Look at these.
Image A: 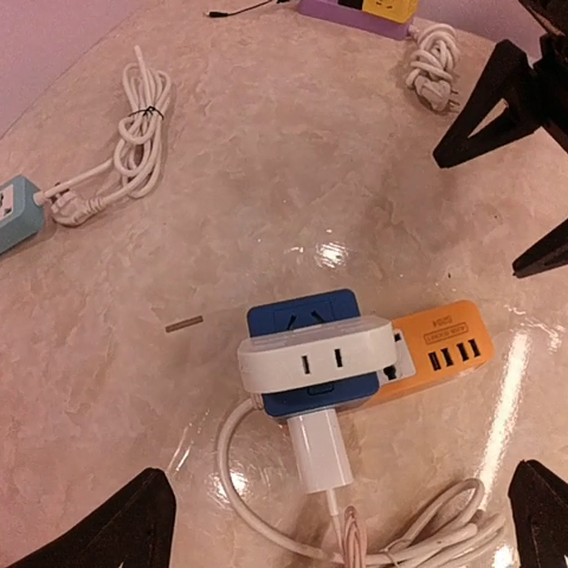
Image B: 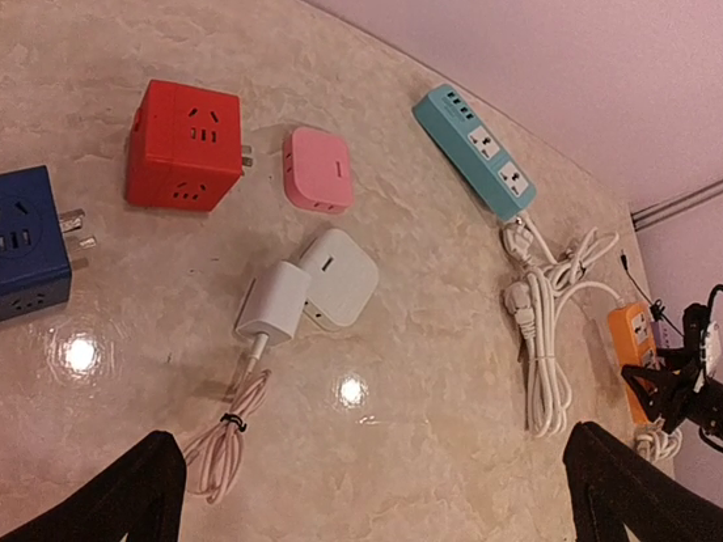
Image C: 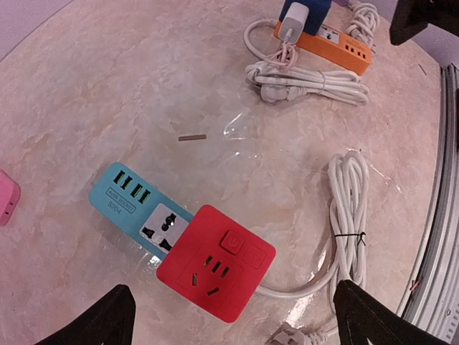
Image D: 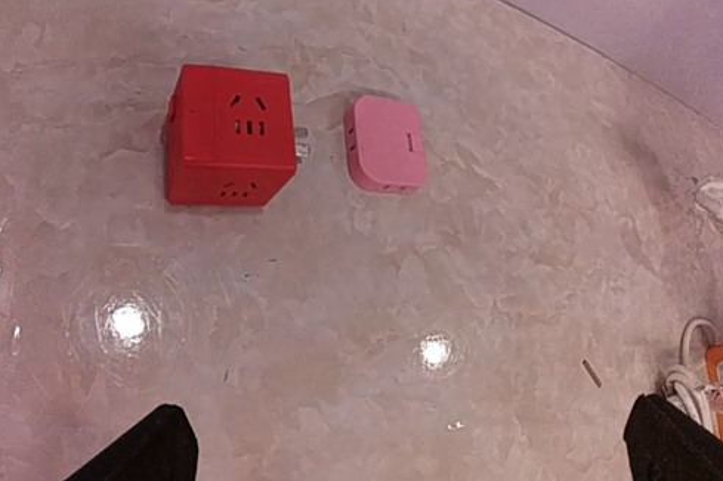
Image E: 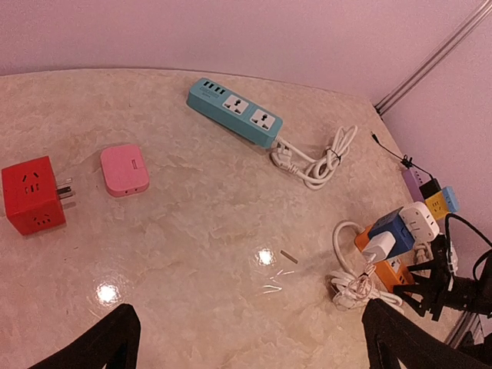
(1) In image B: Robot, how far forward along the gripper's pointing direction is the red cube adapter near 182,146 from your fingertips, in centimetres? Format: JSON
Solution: {"value_cm": 17.4}
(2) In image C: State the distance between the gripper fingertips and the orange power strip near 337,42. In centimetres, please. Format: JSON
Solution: {"value_cm": 37.6}
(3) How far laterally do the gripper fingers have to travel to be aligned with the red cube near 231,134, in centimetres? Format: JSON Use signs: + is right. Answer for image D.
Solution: {"right_cm": -8.4}
